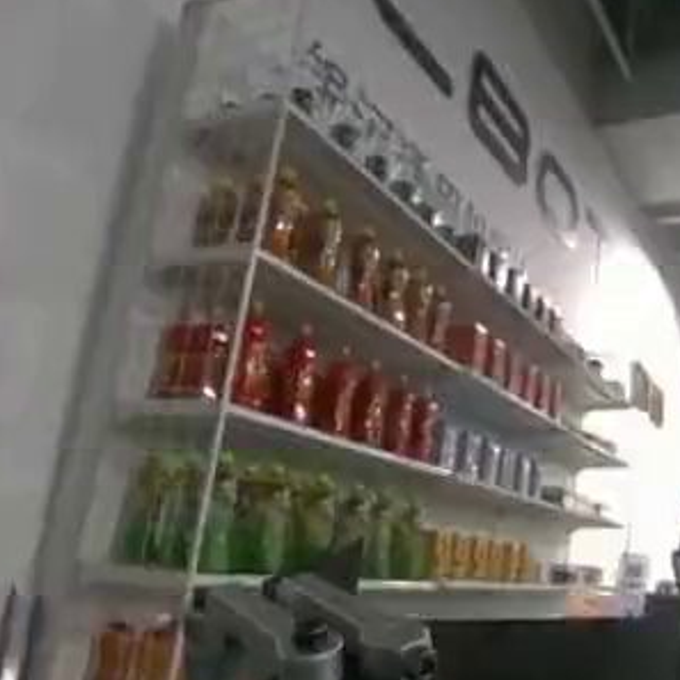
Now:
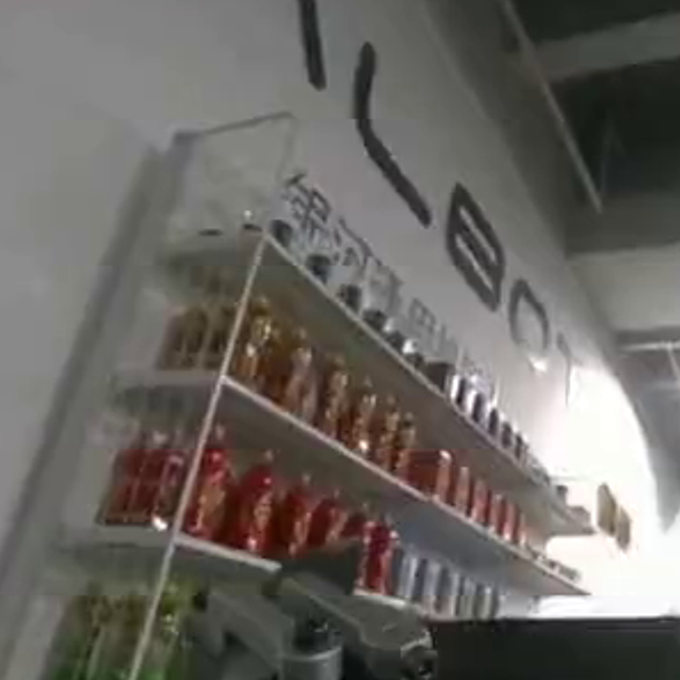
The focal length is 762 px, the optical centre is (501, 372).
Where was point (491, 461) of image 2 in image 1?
[526, 335]
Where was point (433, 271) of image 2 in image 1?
[457, 144]
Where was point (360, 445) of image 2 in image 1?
[397, 318]
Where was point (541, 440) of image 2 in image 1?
[573, 316]
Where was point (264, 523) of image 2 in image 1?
[309, 395]
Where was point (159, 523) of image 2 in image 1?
[209, 393]
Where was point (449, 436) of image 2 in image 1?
[484, 309]
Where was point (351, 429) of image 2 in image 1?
[386, 302]
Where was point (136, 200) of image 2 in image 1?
[152, 74]
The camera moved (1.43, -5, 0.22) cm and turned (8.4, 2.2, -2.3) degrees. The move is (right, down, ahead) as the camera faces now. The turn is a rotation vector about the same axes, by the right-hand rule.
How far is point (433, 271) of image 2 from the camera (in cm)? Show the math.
In image 1: (457, 144)
Lens distortion: small
With the camera's turn undone = (457, 144) rotated by (-8.4, -2.2, 2.3) degrees = (436, 259)
Disparity in y = 259 - 271 = -12 px
Pixels from centre = 259 - 372 = -113 px
Depth = (focal length · move down - pixels from centre · move ahead) / disparity = (762 · (-5) - (-113) · 0.22) / (-12) = (-3810 - (-24.86)) / (-12) = -3785.14 / (-12) = 315.4 cm
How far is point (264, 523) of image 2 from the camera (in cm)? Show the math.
In image 1: (309, 395)
Lens distortion: small
With the camera's turn undone = (309, 395) rotated by (-8.4, -2.2, 2.3) degrees = (271, 500)
Disparity in y = 500 - 523 = -23 px
Pixels from centre = 500 - 372 = 128 px
Depth = (focal length · move down - pixels from centre · move ahead) / disparity = (762 · (-5) - 128 · 0.22) / (-23) = (-3810 - 28.16) / (-23) = -3838.16 / (-23) = 166.9 cm
